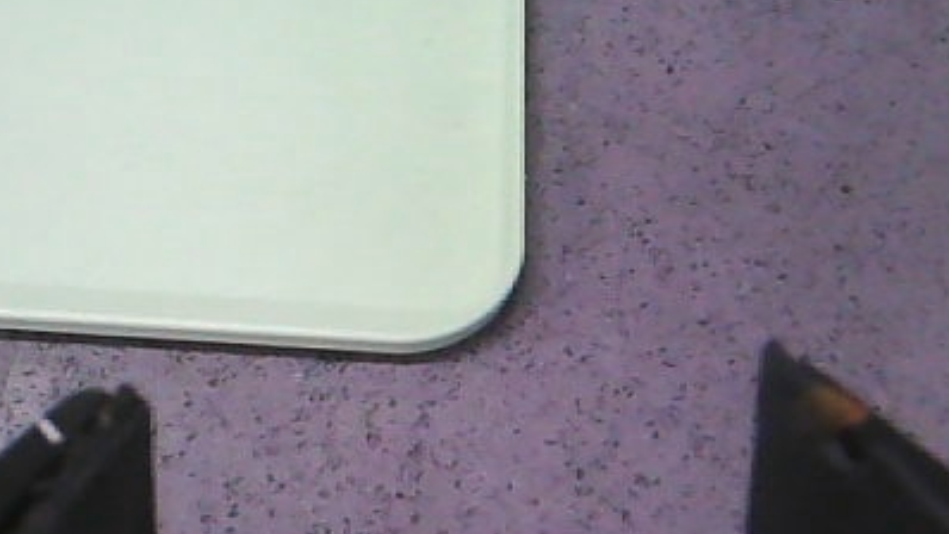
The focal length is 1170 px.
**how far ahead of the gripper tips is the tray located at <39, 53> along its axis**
10.7in.

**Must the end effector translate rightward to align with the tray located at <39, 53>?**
No.

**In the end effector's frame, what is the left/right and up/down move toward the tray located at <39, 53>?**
Left 5.1in / down 1.4in.

